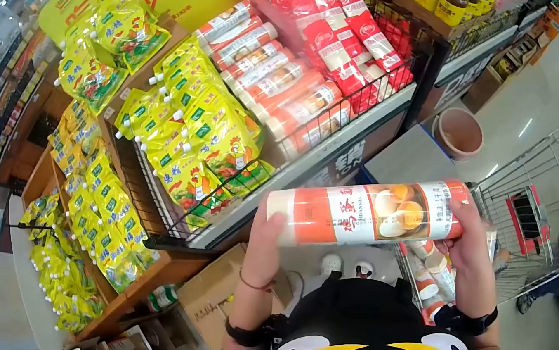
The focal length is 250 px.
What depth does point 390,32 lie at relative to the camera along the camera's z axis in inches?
28.92

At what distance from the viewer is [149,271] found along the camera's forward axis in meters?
0.708

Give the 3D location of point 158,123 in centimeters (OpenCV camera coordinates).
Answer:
(-39.9, -17.5, 75.7)

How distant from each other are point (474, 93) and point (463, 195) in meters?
1.749

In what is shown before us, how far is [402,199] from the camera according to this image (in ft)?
0.834

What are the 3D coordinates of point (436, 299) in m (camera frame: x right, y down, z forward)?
(0.517, 0.402, 0.645)

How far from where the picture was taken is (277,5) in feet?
2.273

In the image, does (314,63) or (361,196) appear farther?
(314,63)

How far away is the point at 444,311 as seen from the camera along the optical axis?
0.278 meters

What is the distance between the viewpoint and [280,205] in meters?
0.285

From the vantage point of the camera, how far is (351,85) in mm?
681

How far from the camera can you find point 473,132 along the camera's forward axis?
3.467ft

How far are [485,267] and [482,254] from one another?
26 mm

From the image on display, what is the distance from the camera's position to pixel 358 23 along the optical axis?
68.5 cm

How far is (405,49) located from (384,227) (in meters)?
0.750

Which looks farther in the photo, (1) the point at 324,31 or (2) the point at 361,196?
(1) the point at 324,31

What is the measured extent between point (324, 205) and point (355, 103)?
0.493 m

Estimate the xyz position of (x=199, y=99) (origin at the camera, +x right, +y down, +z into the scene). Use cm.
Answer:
(-23.8, -22.5, 69.9)

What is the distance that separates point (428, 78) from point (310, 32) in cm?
45.3

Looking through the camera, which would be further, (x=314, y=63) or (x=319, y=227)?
(x=314, y=63)

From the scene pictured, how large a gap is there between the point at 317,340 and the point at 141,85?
842 millimetres
